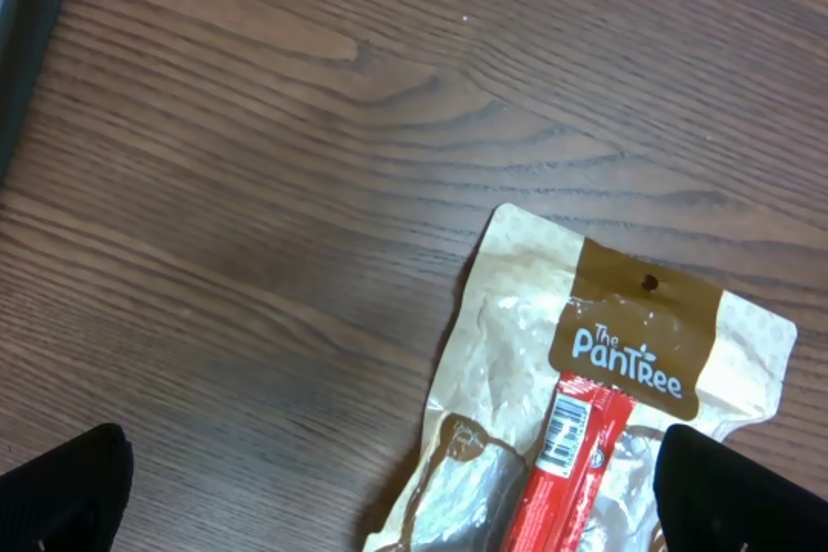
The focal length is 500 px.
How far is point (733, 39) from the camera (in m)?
0.23
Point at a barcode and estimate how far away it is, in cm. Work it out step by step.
Position in the image: (571, 411)
Opposite edges: (552, 473), (575, 398)
Apparent size = √((575 − 552)² + (473 − 398)²) = 78 px
True size ≈ 3.3 cm
Distance = focal length × true size ÷ apparent size = 500 × 3.3 ÷ 78 = 21.2 cm
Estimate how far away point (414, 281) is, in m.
0.24
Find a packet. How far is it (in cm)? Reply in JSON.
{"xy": [577, 308], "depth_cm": 21.9}
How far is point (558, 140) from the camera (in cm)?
23.1
